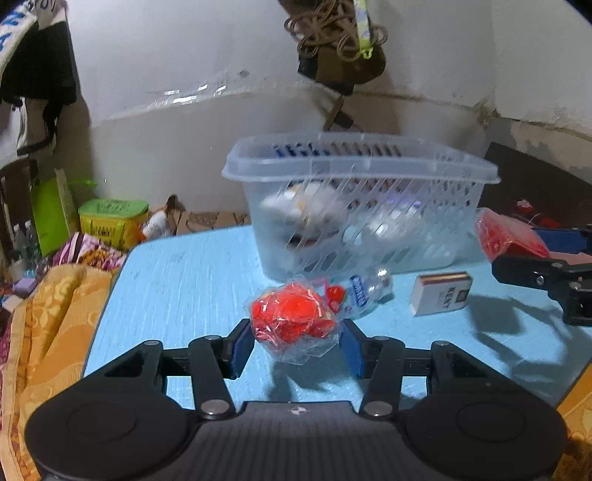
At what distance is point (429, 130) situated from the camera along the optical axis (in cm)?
98.5

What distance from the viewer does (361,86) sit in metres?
0.862

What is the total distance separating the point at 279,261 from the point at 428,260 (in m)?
0.164

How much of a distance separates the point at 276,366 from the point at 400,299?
5.29 inches

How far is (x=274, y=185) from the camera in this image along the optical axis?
208 mm

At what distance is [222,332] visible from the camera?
0.726 ft

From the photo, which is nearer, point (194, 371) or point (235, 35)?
point (194, 371)

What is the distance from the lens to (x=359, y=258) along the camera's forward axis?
266mm

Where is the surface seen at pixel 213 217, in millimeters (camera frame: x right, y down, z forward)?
(-312, -169, 1008)

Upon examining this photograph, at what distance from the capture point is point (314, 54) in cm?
61.8

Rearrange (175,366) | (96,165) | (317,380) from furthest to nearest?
(96,165), (317,380), (175,366)

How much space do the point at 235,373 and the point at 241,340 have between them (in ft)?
0.055

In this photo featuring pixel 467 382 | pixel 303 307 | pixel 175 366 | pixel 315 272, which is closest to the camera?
pixel 467 382

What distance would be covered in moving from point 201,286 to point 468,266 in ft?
1.032

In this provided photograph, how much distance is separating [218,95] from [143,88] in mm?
286

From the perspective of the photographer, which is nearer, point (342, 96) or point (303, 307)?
point (303, 307)

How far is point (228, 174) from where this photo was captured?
206 mm

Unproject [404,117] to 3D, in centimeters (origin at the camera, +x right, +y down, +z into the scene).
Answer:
(44.2, -58.6, 94.8)

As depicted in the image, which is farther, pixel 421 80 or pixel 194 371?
pixel 421 80

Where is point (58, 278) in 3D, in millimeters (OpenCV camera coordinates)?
(-689, 46, 580)

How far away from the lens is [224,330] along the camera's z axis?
8.75 inches

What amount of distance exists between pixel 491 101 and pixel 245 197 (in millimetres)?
1282

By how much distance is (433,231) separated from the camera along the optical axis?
25.7 cm
